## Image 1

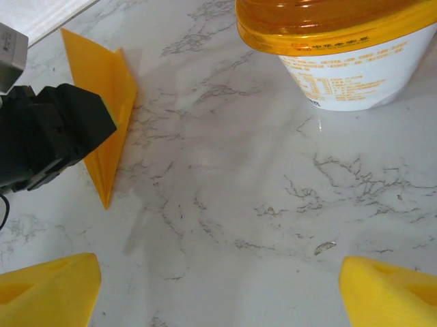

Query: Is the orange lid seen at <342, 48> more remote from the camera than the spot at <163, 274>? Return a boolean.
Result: false
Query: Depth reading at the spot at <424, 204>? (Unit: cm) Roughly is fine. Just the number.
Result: 15
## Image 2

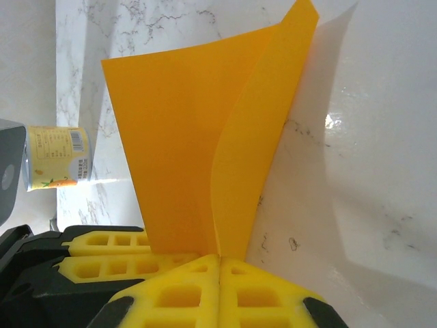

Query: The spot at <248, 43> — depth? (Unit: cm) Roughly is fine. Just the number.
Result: 11
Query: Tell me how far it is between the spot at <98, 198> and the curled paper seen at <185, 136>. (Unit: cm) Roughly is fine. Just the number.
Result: 23
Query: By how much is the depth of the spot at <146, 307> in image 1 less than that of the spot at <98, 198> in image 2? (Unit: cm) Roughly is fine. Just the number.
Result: 8
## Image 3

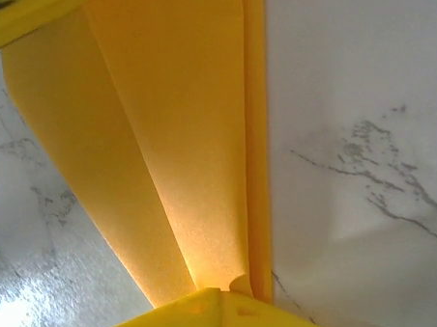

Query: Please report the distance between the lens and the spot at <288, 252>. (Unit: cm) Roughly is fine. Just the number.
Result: 8
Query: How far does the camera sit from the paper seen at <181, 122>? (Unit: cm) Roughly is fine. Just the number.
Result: 9
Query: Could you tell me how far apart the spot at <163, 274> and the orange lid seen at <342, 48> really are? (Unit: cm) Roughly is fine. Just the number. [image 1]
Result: 20
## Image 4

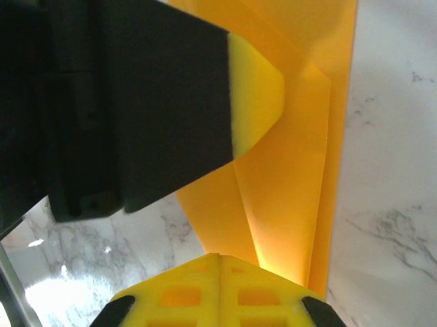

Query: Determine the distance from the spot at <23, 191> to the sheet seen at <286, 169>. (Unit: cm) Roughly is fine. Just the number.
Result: 9
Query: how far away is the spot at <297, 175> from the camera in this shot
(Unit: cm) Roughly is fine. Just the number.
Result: 11
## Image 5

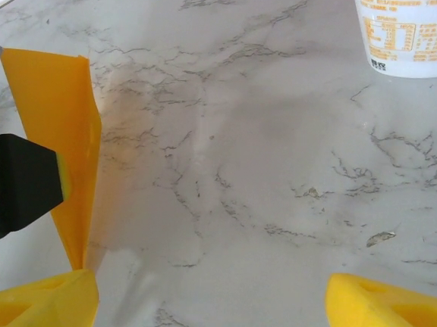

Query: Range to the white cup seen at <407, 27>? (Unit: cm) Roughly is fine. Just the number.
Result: 14
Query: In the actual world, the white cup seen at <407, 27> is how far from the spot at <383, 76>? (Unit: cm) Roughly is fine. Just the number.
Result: 5
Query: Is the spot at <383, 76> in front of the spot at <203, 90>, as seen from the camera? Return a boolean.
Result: true
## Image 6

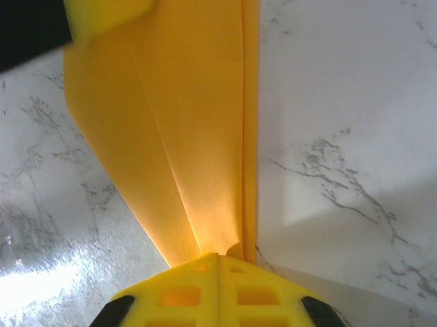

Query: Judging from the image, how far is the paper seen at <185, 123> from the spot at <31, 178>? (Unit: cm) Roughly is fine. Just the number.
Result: 12
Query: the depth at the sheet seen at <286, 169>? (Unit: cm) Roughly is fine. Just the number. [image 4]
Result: 11
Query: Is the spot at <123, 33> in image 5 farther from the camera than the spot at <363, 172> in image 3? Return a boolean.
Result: true
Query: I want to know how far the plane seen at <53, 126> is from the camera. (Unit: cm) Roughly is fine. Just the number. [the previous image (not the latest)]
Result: 22
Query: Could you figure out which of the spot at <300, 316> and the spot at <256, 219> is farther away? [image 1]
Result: spot at <256, 219>
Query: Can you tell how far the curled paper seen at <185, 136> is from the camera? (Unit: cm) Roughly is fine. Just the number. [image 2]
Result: 11
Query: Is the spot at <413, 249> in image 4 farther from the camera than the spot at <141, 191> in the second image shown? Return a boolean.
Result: false
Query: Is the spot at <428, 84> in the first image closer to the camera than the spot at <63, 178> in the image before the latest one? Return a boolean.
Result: true
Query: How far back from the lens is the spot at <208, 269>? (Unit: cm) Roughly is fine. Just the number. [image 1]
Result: 21
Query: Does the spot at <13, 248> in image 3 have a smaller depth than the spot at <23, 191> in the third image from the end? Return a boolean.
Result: false
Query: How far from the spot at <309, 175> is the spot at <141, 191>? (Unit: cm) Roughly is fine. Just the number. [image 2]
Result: 7
